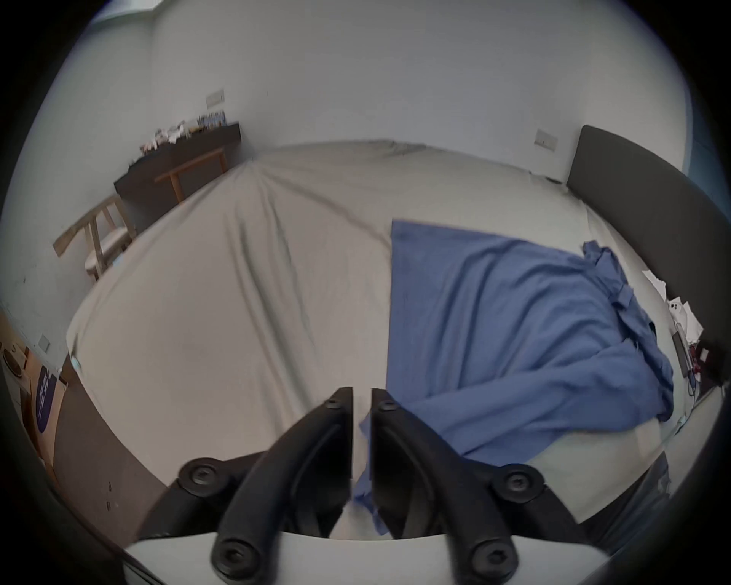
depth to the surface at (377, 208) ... 0.428 meters
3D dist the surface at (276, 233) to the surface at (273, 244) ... 0.035 meters
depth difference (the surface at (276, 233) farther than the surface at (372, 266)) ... 0.061 meters
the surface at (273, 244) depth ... 0.337 meters
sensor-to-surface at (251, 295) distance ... 0.257 meters
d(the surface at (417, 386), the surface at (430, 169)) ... 0.751 meters
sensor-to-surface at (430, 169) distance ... 0.675 meters
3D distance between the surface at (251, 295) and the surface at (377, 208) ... 0.301 meters
